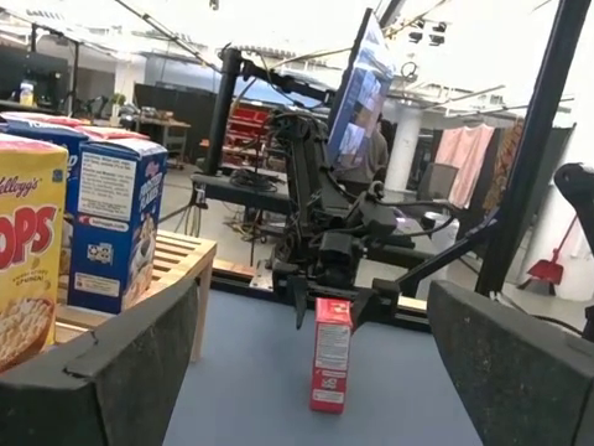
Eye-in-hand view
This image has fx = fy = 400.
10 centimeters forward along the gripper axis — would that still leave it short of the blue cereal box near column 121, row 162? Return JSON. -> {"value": true}
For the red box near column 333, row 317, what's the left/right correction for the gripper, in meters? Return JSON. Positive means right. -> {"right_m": 0.053}
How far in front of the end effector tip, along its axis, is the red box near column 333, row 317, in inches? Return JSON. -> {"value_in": 11.9}
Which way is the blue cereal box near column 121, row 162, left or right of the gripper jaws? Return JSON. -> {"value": "left"}
